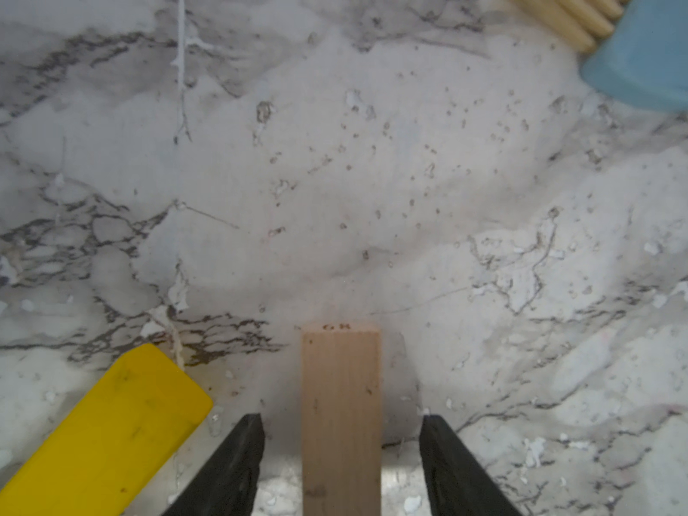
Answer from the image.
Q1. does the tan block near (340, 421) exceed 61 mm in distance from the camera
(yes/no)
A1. yes

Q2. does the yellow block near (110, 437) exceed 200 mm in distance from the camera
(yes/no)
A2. no

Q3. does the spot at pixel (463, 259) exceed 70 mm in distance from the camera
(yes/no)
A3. yes

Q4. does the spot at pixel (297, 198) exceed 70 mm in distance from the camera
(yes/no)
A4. yes

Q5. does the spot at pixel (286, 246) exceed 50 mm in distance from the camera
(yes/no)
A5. yes

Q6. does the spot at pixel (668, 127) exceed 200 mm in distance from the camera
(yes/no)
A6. no

